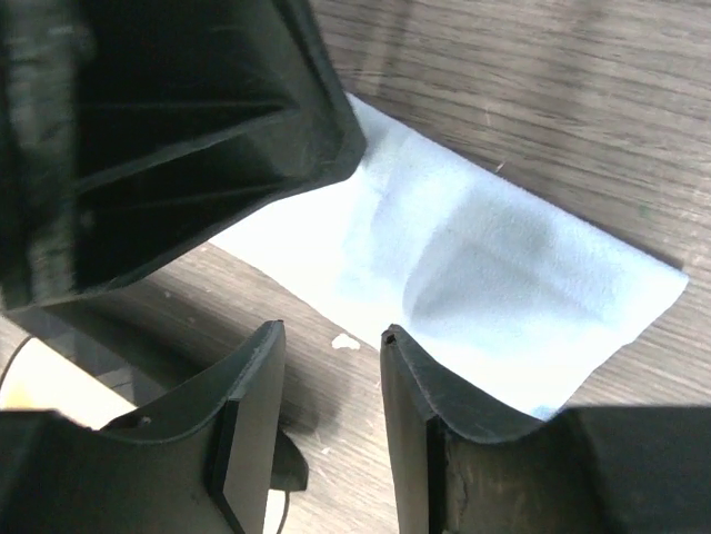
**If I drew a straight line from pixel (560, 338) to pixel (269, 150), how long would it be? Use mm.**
Approx. 95 millimeters

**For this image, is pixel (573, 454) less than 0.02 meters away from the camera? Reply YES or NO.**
NO

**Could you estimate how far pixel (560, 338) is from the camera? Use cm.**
Approx. 14 centimeters

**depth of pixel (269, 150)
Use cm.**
Approx. 10 centimeters

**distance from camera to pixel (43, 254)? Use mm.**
Approx. 61 millimeters

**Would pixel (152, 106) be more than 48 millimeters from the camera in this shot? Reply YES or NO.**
YES

